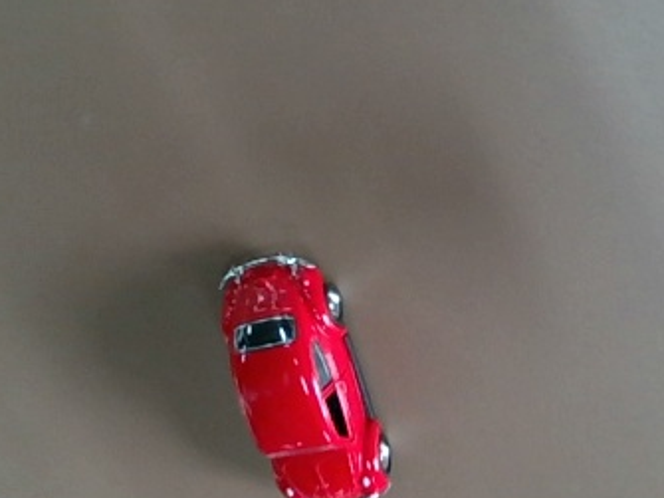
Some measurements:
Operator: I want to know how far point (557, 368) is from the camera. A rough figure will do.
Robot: Close to 29 centimetres.
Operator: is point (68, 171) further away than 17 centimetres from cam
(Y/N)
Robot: Y
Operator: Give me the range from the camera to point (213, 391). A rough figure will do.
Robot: 32 centimetres from the camera.
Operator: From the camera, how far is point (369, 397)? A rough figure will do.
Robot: Maybe 31 centimetres.
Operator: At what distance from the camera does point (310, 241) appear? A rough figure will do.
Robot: It's about 29 centimetres away.
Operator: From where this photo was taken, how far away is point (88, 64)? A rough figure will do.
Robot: I'd estimate 29 centimetres.
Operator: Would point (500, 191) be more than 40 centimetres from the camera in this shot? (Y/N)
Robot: N
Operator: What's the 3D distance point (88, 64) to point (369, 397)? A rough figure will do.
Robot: Around 17 centimetres, point to point.
